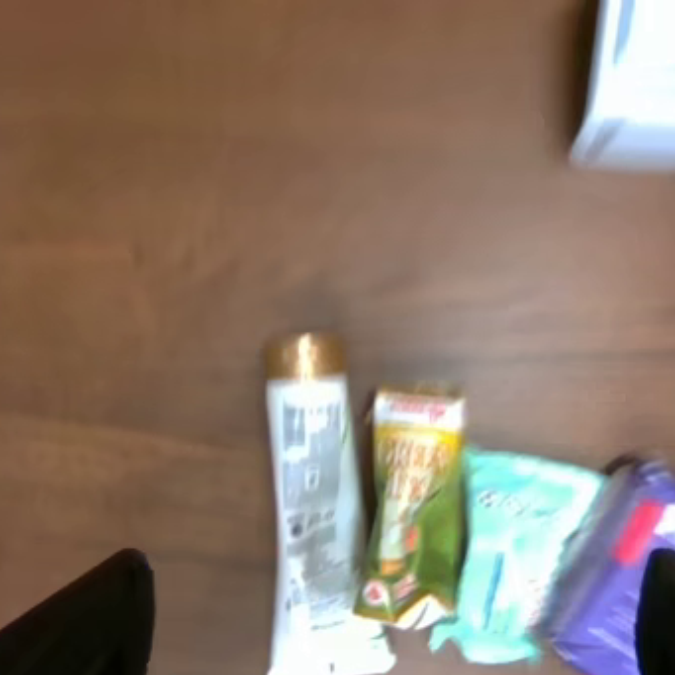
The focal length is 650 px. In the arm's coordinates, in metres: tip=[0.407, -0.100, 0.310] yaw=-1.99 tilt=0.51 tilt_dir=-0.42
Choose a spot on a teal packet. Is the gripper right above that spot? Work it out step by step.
Teal packet: at (529, 493)
Spot straight below the gripper: (380, 445)
Offset right in the image ≈ 0.091 m
Offset up in the image ≈ -0.030 m
Image right, in the arm's axes = (cos(yaw), sin(yaw)) = (cos(-1.99), sin(-1.99)) = (-0.407, -0.913)
Image up, in the arm's axes = (-sin(yaw), cos(yaw)) = (0.913, -0.407)
Move = offset right · image right + offset up · image up = 0.091 · (-0.407, -0.913) + (-0.030) · (0.913, -0.407) = (-0.064, -0.071) m
Goal = tip + move = (0.407, -0.100) + (-0.064, -0.071) = (0.343, -0.171) m
Distance to move = √((-0.064)² + (-0.071)²) = 0.096 m
Lined up (within 0.02 m)? 0.096 ≥ 0.02, so no
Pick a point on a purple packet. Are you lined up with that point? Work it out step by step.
Purple packet: at (656, 515)
Spot straight below the gripper: (380, 445)
Offset right in the image ≈ 0.155 m
Offset up in the image ≈ -0.036 m
Image right, in the arm's axes = (cos(yaw), sin(yaw)) = (cos(-1.99), sin(-1.99)) = (-0.407, -0.913)
Image up, in the arm's axes = (-sin(yaw), cos(yaw)) = (0.913, -0.407)
Move = offset right · image right + offset up · image up = 0.155 · (-0.407, -0.913) + (-0.036) · (0.913, -0.407) = (-0.096, -0.127) m
Goal = tip + move = (0.407, -0.100) + (-0.096, -0.127) = (0.311, -0.227) m
Distance to move = √((-0.096)² + (-0.127)²) = 0.159 m
Lined up (within 0.02 m)? 0.159 ≥ 0.02, so no
